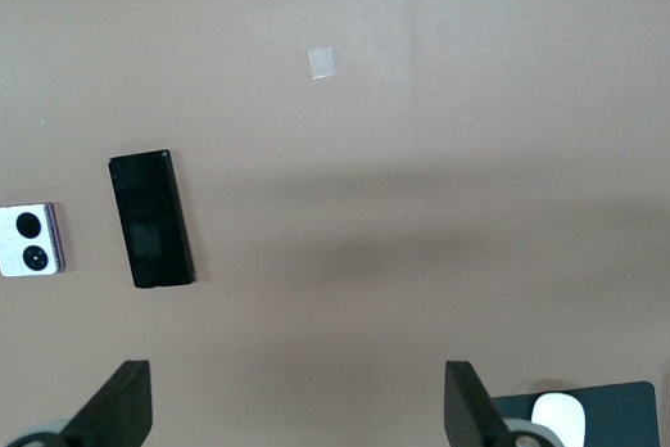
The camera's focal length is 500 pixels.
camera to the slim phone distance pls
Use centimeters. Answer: 56.6 cm
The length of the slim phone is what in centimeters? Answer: 15.4 cm
